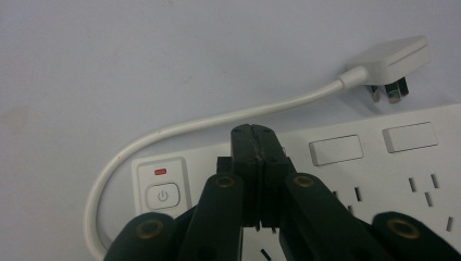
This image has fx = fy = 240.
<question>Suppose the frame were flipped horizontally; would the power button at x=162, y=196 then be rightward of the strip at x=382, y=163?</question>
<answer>Yes</answer>
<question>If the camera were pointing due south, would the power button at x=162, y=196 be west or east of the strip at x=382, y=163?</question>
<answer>East</answer>
